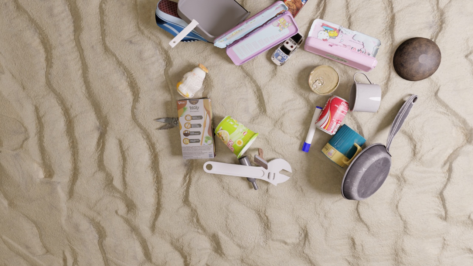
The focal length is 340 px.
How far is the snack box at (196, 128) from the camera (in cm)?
106.2
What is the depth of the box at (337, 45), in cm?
94.3
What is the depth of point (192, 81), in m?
1.001
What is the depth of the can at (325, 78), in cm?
98.3
